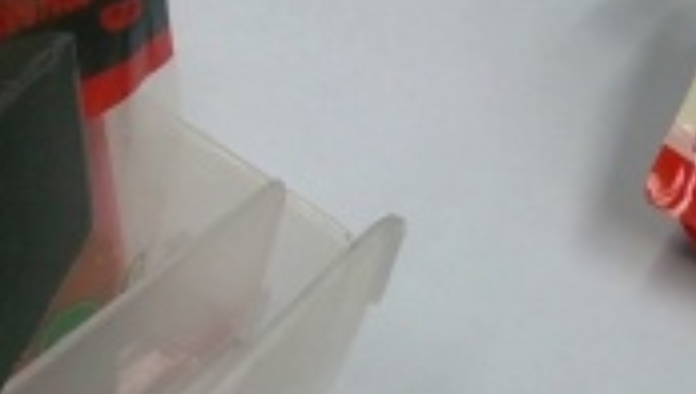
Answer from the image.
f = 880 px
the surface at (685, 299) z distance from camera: 28.5 cm.
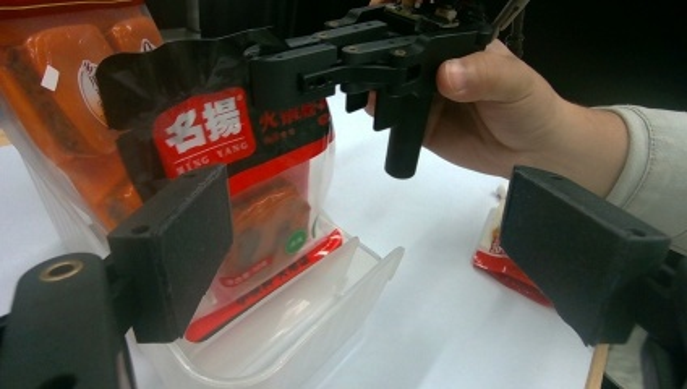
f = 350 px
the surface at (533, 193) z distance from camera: 7.6 cm.
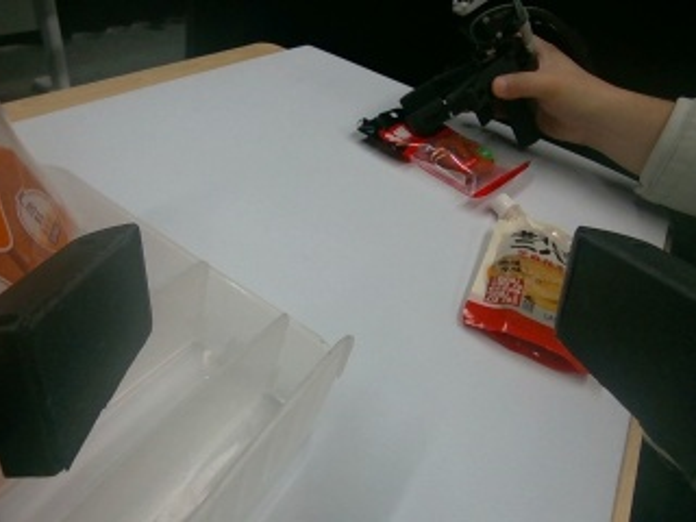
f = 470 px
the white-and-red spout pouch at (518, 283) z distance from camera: 34.1 cm.
